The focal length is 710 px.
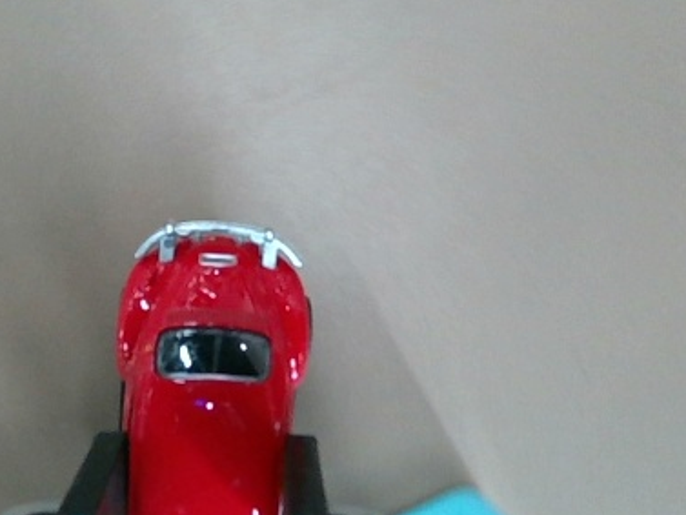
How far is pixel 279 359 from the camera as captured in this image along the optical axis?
15.6 centimetres

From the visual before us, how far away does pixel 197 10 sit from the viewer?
26.2 cm

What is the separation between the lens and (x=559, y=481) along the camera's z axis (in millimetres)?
315

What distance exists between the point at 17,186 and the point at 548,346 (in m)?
0.225

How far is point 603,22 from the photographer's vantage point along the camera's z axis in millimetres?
290

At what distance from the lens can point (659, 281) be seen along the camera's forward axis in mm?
310

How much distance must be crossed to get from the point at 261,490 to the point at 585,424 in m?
0.204

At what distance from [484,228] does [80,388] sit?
0.175 meters

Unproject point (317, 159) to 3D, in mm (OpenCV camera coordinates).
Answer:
(-11, -39, 278)

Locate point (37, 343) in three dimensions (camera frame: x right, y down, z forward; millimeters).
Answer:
(-121, 34, 269)

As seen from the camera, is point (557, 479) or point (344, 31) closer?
point (344, 31)

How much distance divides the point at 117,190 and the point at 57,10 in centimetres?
7.2

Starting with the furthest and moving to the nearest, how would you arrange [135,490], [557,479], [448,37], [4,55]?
1. [557,479]
2. [448,37]
3. [4,55]
4. [135,490]

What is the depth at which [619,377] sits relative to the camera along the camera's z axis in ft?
1.027

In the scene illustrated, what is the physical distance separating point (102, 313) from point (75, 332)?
0.013 meters

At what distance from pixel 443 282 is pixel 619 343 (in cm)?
8.0

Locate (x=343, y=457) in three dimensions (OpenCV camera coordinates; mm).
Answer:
(-1, 82, 297)

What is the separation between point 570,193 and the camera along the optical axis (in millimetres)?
298

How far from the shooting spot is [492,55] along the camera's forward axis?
0.284 metres

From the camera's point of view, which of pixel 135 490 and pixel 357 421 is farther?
pixel 357 421

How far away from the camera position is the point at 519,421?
30.8 centimetres

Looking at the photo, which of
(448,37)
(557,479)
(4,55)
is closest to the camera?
(4,55)

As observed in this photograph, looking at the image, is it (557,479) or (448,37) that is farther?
(557,479)
